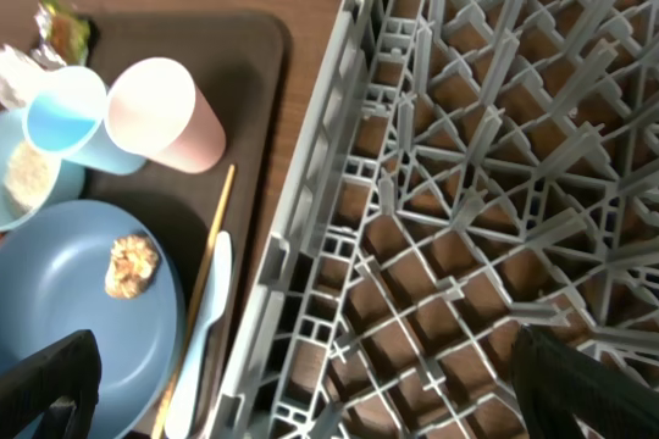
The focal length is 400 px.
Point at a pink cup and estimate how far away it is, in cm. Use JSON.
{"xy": [164, 127], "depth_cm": 35.0}
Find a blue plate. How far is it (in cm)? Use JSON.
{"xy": [39, 299], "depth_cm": 36.7}
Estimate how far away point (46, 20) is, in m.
0.386
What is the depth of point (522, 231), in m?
0.286
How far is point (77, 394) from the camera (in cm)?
8.3
